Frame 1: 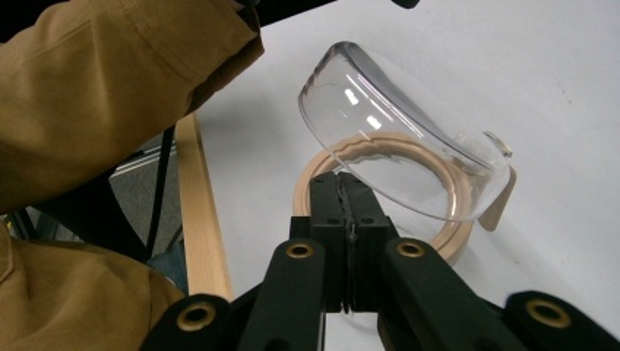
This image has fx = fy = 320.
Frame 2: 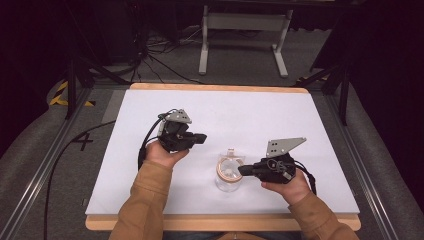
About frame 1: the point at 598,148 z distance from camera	9.5 in.
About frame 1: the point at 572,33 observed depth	13.1 in.
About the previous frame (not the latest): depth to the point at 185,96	9.9 in.
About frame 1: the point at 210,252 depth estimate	9.6 in.
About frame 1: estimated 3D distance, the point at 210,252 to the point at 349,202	7.2 in.
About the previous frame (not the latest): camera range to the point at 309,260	2.6 in.
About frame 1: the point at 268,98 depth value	13.6 in.
